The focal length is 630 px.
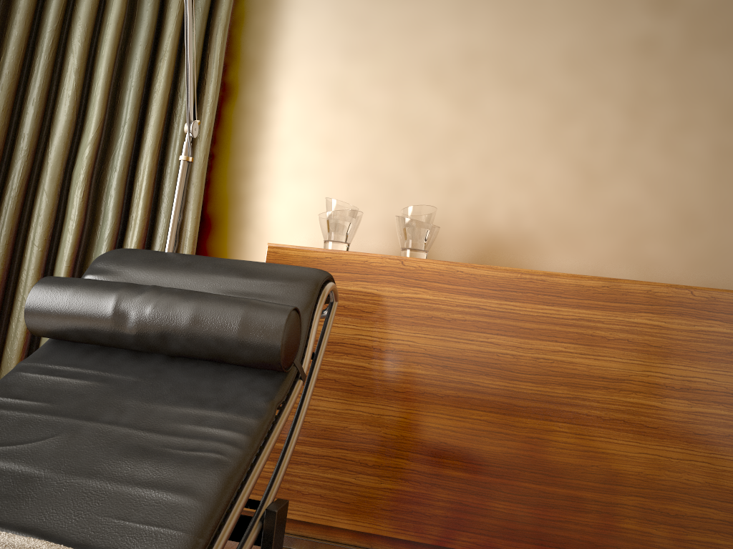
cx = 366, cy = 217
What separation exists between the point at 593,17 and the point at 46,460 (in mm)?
2313

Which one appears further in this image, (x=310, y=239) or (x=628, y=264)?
(x=310, y=239)

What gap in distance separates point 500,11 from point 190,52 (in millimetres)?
1310

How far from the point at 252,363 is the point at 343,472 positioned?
816 millimetres

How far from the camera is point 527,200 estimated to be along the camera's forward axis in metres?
2.36

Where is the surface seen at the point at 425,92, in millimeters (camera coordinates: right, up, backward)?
(234, 497, -2507)

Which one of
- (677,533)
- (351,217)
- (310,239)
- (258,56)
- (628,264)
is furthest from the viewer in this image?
(258,56)

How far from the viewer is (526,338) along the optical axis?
186 cm

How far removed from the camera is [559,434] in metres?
1.80

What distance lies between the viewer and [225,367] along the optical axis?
1281 mm

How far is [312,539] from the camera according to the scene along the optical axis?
187 cm

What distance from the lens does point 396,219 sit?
211cm

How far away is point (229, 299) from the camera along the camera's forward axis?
1.26 meters

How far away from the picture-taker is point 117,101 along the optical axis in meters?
2.25

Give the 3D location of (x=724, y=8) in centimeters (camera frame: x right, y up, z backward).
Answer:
(134, 78, -237)

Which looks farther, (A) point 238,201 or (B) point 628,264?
(A) point 238,201

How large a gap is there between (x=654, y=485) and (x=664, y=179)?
1082 mm

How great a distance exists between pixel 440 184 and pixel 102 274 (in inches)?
53.1

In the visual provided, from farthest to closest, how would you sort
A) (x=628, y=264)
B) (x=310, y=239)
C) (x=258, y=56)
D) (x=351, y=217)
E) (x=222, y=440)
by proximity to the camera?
1. (x=258, y=56)
2. (x=310, y=239)
3. (x=628, y=264)
4. (x=351, y=217)
5. (x=222, y=440)

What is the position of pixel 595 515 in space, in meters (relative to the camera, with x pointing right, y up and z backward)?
(0.63, -0.82, -1.74)

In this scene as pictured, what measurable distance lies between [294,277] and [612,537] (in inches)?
45.4

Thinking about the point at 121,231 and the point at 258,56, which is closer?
the point at 121,231

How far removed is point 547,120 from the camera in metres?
2.41
